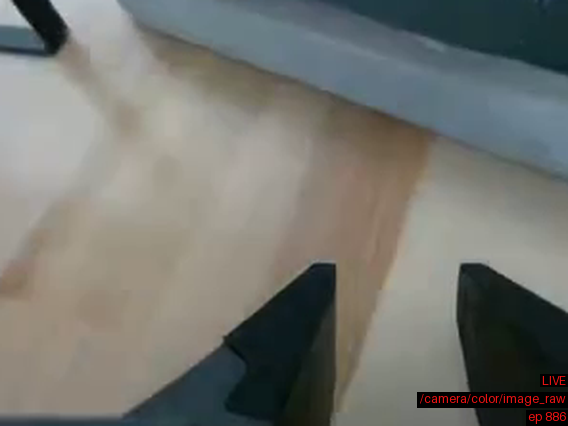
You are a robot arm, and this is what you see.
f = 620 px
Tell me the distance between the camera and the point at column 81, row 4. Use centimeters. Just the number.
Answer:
21.9
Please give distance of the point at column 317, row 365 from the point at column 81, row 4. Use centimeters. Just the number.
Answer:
18.3
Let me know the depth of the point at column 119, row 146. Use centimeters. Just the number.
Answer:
17.1
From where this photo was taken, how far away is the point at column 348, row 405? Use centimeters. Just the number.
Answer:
11.3
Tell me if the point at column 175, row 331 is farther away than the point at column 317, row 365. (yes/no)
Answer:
Yes
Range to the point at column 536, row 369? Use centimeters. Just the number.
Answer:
7.2
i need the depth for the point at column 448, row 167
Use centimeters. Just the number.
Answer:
13.4
